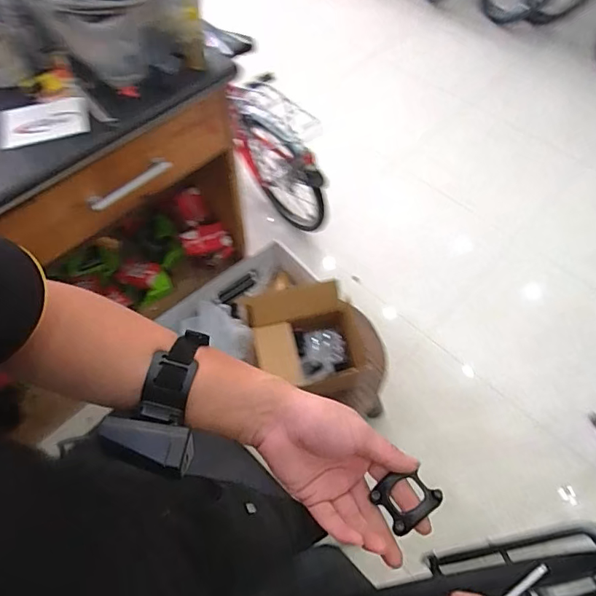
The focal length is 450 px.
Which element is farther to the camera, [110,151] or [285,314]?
[285,314]

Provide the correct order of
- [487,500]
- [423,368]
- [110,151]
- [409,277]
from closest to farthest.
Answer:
1. [110,151]
2. [487,500]
3. [423,368]
4. [409,277]

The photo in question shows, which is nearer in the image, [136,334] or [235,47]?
[136,334]

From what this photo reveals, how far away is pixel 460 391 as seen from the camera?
4.896 feet

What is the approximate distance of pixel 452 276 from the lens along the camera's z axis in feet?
5.675

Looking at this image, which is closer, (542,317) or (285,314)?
(285,314)

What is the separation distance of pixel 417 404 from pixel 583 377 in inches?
21.94

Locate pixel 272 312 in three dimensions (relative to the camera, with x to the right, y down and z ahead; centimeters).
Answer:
(-6.1, 3.5, 106.9)

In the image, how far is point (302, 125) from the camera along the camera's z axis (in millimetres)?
1398

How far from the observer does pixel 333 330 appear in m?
1.080

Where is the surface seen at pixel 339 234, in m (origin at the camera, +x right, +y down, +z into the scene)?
(0.174, -0.269, 1.902)

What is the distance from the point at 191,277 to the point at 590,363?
54.03 inches

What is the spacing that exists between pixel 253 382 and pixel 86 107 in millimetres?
737

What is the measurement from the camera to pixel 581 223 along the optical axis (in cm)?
195.7

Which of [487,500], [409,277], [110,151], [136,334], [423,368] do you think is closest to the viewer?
[136,334]

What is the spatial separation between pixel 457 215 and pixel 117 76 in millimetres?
1481

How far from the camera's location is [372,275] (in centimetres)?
178.5

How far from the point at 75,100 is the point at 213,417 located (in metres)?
0.765

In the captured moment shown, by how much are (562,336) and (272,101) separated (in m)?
1.270

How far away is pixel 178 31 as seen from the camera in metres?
0.858

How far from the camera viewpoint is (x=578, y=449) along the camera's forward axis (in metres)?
1.420

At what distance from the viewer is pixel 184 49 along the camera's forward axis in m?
0.916

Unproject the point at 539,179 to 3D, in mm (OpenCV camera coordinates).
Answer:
(1091, -537, 2047)
